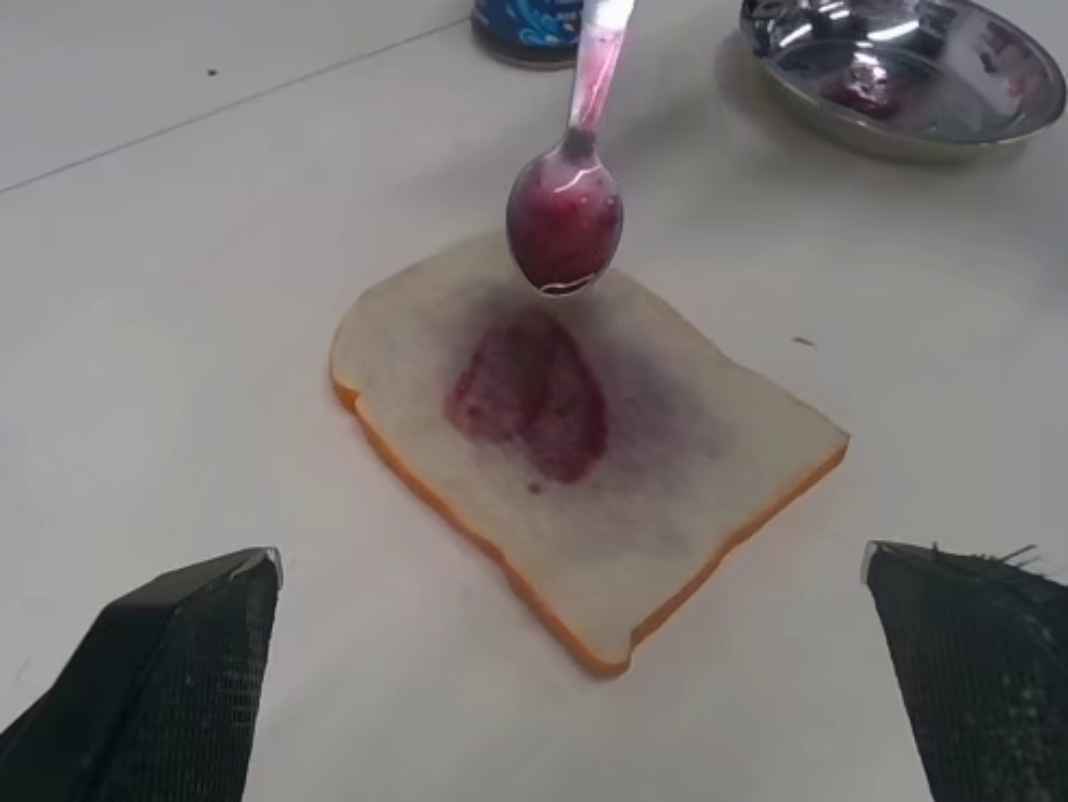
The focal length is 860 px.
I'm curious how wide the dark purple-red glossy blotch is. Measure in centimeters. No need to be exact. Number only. 4
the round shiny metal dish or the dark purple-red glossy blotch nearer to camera dark purple-red glossy blotch
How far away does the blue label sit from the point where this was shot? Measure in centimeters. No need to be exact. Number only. 34
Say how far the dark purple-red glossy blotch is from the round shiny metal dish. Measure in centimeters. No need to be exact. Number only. 29
